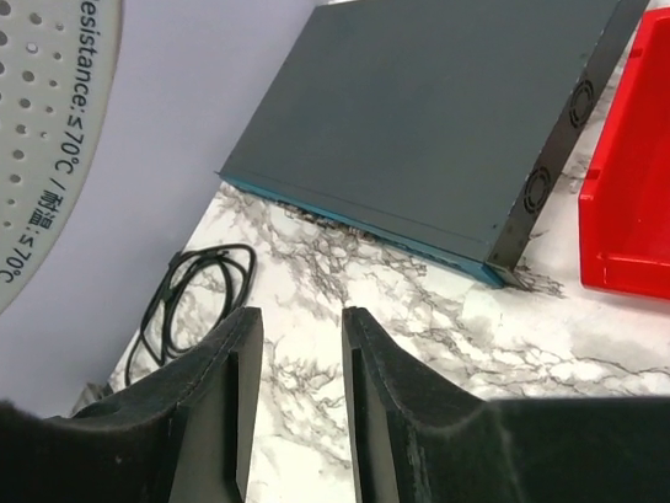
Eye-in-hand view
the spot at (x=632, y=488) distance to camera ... 3.0 cm
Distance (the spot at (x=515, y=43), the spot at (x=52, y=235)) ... 44.2 cm
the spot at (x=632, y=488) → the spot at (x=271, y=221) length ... 61.5 cm
